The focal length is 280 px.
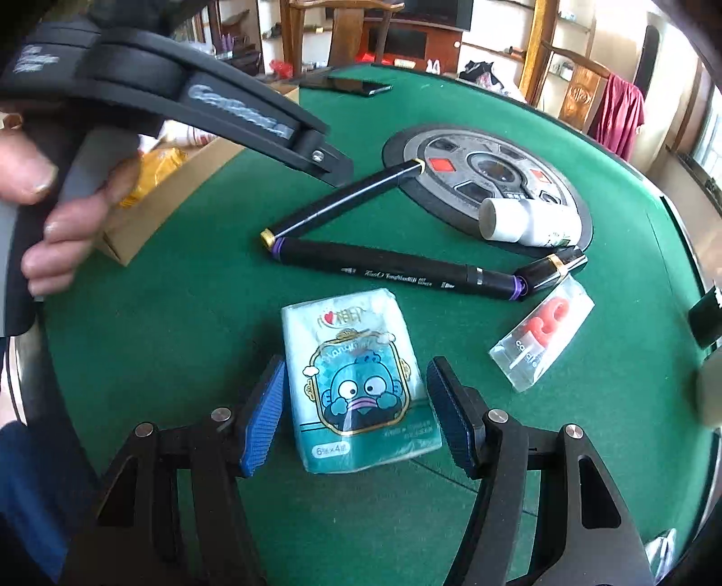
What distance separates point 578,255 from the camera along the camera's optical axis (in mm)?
151

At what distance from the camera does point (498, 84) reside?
116.6 cm

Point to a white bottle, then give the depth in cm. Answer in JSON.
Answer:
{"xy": [528, 223], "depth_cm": 15.1}

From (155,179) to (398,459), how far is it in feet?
0.903

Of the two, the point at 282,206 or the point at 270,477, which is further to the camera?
the point at 282,206

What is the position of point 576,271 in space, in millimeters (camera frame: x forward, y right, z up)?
(155, 159, 16)

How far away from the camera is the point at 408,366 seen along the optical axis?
106 mm

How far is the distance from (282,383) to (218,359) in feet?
0.165

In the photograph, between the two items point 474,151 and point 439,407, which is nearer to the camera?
point 439,407

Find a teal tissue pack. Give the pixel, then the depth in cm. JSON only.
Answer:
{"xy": [357, 383], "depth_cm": 10.2}

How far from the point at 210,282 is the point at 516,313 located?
18.8 centimetres

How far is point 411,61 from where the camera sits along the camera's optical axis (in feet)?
5.341

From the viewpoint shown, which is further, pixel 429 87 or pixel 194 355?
pixel 429 87

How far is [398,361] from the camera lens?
10.7cm

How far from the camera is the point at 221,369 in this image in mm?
127

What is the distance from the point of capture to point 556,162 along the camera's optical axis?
26.9cm

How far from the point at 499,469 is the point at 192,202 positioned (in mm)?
269

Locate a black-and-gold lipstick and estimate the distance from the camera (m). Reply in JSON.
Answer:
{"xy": [553, 268], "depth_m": 0.143}

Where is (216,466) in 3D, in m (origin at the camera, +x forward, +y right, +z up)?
(0.052, -0.034, -0.042)

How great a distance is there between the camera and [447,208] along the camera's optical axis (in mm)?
194
